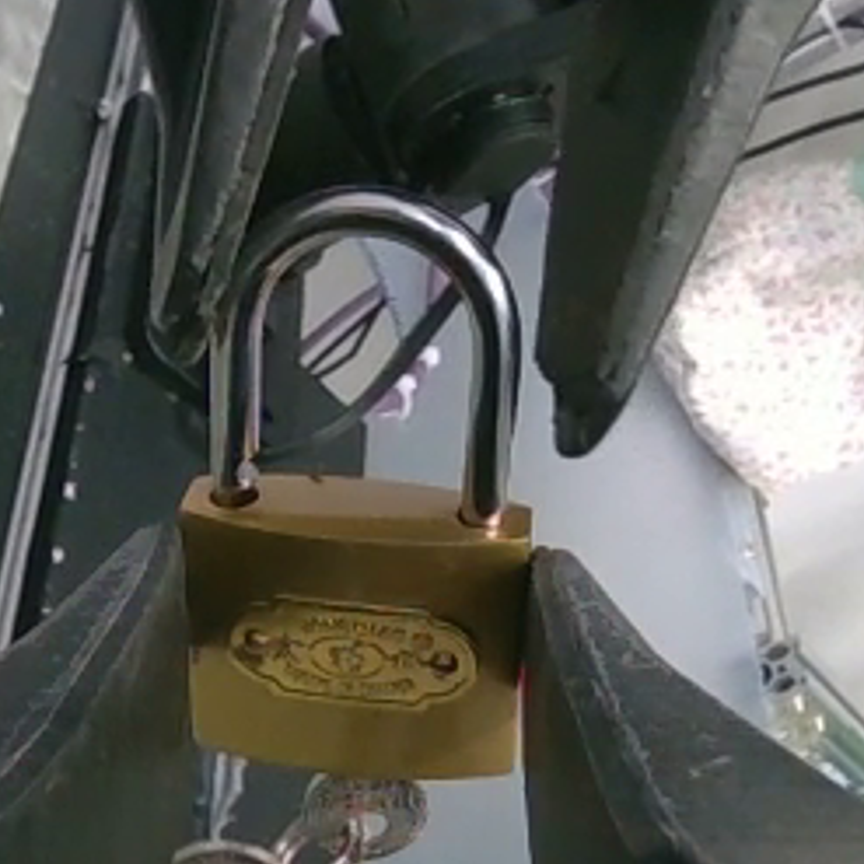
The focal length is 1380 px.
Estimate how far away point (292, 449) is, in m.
0.452
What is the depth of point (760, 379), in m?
0.841
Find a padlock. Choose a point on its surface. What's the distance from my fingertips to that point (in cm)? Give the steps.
Where the fingertips would meet: pixel (367, 574), depth ≈ 14.9 cm
Padlock: pixel (351, 603), depth ≈ 14.3 cm
Ahead = object depth - fingertip depth = 14.3 - 14.9 = -0.6 cm
Right of the fingertips ≈ -0.1 cm
Down from the fingertips ≈ 0.2 cm
Total distance = √(ahead² + right² + down²) = √((-0.6)² + (-0.1)² + 0.2²) = 0.6 cm
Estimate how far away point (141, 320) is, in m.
0.418
